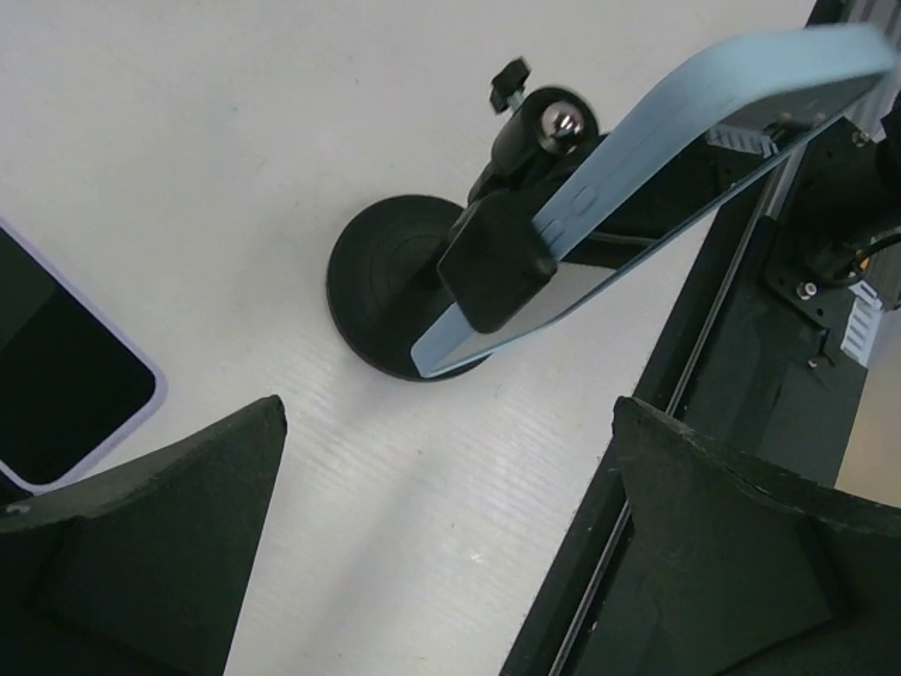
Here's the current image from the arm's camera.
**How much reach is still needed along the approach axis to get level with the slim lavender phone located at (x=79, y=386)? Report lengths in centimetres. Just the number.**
6.7

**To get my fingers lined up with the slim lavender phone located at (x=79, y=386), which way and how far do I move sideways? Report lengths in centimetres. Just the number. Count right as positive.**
-17.4

